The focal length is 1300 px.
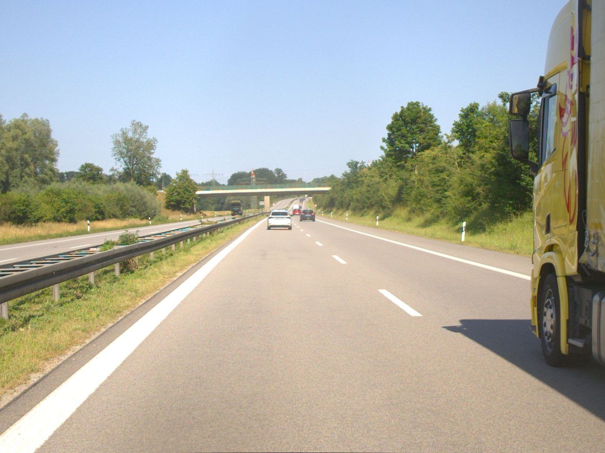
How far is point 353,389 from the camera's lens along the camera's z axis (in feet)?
35.5

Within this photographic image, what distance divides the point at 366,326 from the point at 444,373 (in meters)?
4.67

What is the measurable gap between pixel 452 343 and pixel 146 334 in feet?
11.7

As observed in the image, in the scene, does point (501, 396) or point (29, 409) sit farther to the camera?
point (501, 396)

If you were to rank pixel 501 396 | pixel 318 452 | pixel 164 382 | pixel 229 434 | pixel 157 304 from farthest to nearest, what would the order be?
pixel 157 304
pixel 164 382
pixel 501 396
pixel 229 434
pixel 318 452

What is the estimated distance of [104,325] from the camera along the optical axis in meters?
16.4

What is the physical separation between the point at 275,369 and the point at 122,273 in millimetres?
14802

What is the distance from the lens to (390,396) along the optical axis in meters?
10.4

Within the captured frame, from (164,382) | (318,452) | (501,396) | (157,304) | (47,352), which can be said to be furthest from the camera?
(157,304)

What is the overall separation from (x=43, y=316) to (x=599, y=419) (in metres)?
9.00

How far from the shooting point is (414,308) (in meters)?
19.3

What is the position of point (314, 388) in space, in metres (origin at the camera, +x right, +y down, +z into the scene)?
(0.10, 1.37, 10.99)

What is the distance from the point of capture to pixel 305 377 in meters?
11.6

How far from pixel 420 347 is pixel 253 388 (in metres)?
3.60

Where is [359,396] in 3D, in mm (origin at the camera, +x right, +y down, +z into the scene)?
(461, 1358, 10412)

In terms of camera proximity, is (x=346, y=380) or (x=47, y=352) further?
(x=47, y=352)

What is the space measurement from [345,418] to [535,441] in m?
1.51

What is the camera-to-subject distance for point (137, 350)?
13.6 m

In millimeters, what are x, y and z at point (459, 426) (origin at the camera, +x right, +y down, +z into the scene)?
(1094, 1383, 9019)

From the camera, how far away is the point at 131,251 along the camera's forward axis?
26074mm

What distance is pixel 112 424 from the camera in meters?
8.96

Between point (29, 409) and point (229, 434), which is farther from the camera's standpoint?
point (29, 409)

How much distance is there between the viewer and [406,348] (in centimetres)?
1399
